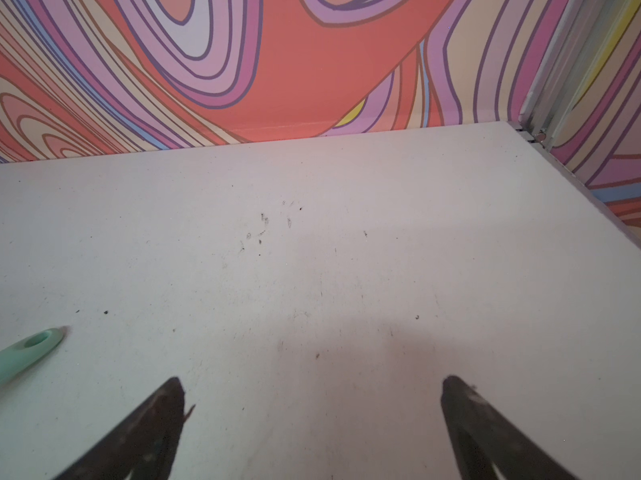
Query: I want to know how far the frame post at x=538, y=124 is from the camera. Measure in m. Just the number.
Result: 0.376
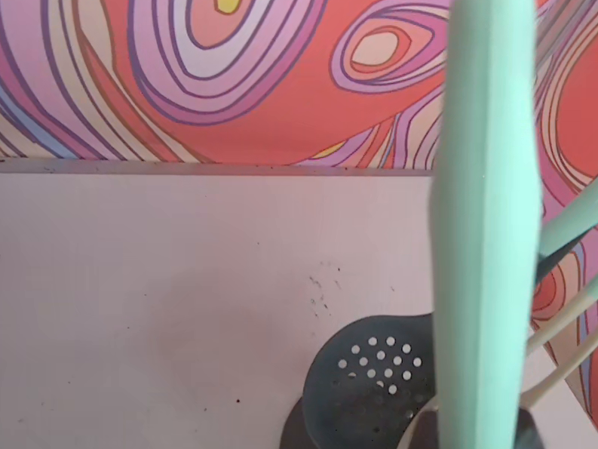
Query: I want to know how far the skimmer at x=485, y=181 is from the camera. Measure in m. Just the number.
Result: 0.052
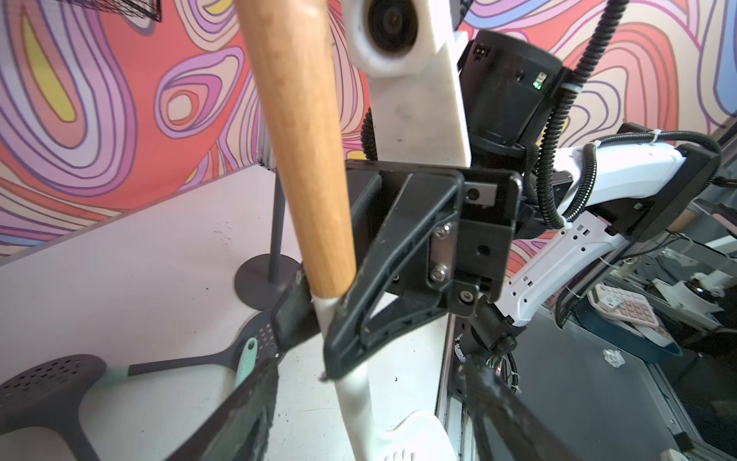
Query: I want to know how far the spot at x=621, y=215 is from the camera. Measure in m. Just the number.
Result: 0.345
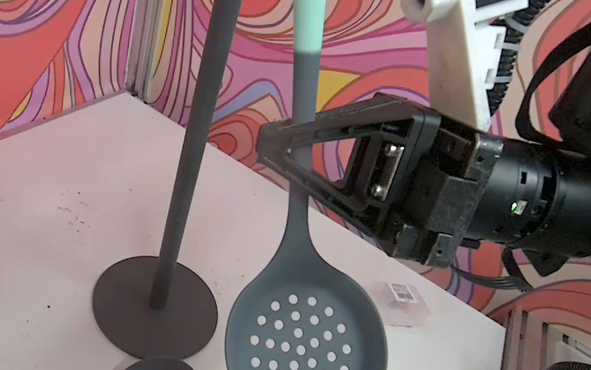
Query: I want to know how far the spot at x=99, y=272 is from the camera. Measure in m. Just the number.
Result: 0.497
